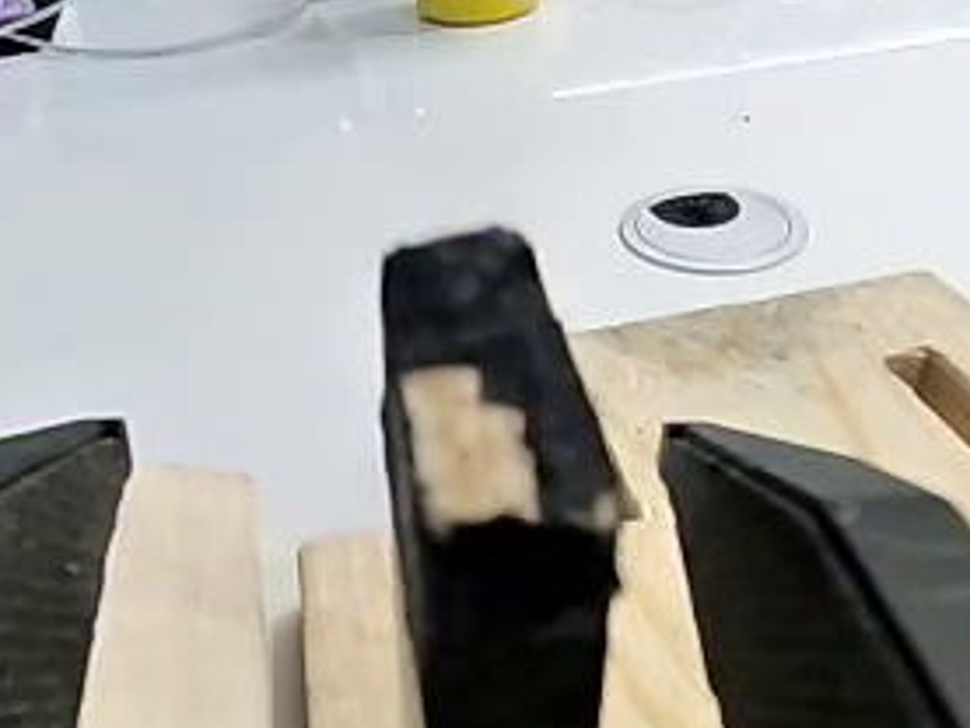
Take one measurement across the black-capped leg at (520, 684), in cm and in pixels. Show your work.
Physical span ≈ 1.2 cm
Endpoints: (414, 691), (603, 679)
Apparent span = √((603 - 414)² + (691 - 679)²) = 189 px
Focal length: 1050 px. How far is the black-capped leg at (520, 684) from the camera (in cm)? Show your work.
Depth = focal length · physical span / apparent span = 1050 · 1.2 / 189 = 6.7 cm
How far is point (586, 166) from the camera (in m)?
0.403
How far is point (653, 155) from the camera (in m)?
0.405
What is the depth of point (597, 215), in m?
0.370
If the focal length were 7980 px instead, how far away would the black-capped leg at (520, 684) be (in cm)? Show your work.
Depth = focal length · physical span / apparent span = 7980 · 1.2 / 189 = 50.7 cm
